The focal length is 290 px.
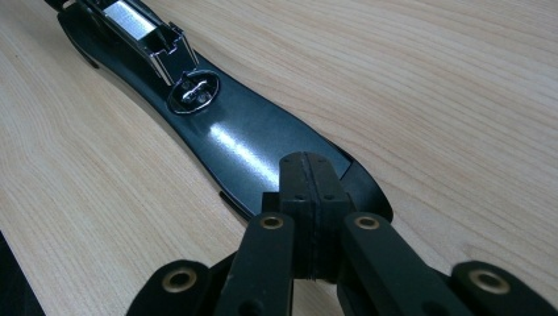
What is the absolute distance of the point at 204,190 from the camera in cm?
13.6

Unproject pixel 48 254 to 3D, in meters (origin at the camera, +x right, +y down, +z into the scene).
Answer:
(-0.106, 0.045, 0.131)

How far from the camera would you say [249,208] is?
4.15 inches

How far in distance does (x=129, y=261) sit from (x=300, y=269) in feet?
0.288

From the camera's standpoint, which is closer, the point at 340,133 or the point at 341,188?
the point at 341,188

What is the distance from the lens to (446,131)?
136 millimetres

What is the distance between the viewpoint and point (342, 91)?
0.154 m

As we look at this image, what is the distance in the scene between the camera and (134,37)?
126 millimetres

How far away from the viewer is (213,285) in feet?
0.187

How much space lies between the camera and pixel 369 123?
143 mm

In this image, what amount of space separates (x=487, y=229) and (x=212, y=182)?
0.391 ft

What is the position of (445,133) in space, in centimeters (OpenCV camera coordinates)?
(7.9, -1.1, 13.5)

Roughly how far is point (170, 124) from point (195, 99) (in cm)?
1.7

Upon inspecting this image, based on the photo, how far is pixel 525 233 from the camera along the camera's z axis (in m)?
0.111

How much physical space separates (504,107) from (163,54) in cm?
16.0

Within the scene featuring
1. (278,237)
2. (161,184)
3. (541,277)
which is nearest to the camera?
(278,237)

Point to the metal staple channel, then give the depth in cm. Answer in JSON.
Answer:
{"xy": [141, 25], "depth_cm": 13.0}

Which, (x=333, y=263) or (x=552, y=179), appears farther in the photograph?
(x=552, y=179)
